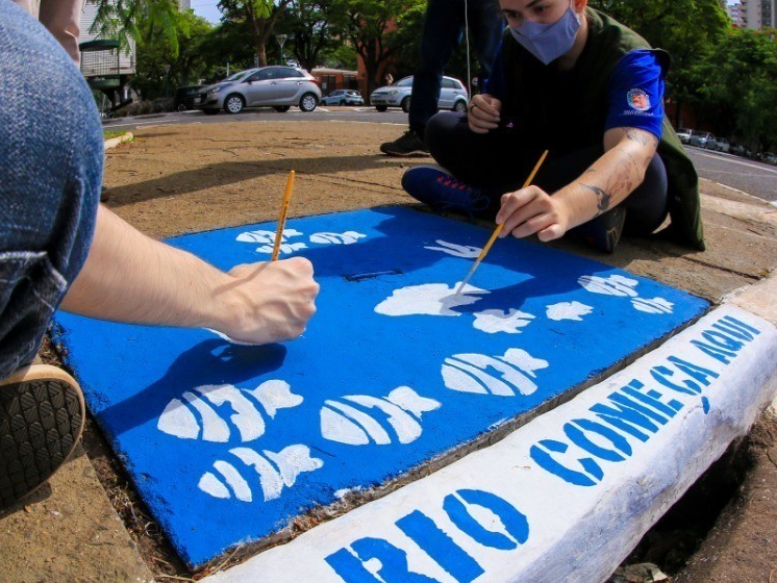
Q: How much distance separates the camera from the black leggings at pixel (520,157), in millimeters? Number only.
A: 1715
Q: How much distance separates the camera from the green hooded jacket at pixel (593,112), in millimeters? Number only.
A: 1580
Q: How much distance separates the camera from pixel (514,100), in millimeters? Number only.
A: 1727
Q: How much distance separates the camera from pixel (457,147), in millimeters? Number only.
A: 1787
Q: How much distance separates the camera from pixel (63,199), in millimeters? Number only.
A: 564
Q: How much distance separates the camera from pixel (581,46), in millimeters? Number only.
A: 1585
